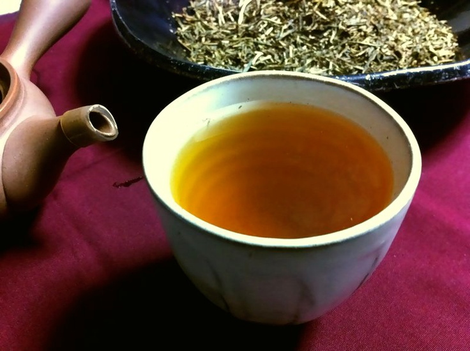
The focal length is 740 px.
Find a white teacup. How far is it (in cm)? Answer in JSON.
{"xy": [279, 260], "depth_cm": 21.1}
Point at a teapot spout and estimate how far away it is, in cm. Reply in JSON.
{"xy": [89, 125], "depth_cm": 26.9}
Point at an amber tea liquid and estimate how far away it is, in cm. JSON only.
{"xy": [282, 171], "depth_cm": 26.8}
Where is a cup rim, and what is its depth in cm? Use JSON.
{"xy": [307, 240], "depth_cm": 20.7}
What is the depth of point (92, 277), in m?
0.30
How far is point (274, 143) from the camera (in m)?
0.27
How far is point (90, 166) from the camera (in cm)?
35.2
